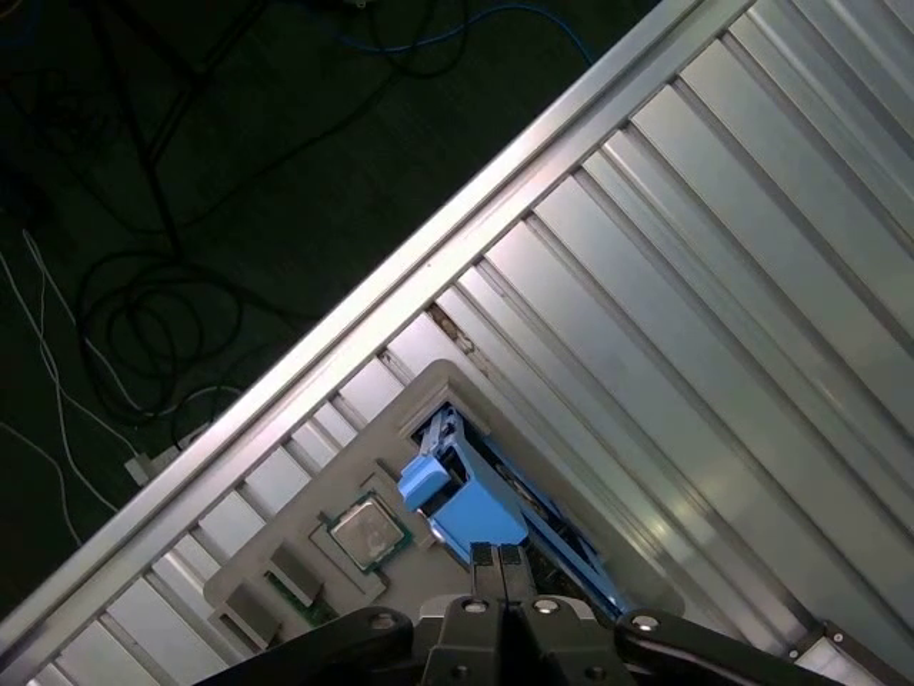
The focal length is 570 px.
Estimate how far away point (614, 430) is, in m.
0.346
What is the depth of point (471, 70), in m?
1.162
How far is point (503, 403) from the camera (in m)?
0.345
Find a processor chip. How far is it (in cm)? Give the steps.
Location: (366, 532)
Edge pixels: (347, 510), (388, 556)
Apparent size = √((388 − 347)² + (556 − 510)²) = 62 px
Real size ≈ 3.6 cm
Depth = focal length × real size / apparent size = 570 × 3.6 / 62 = 33.1 cm
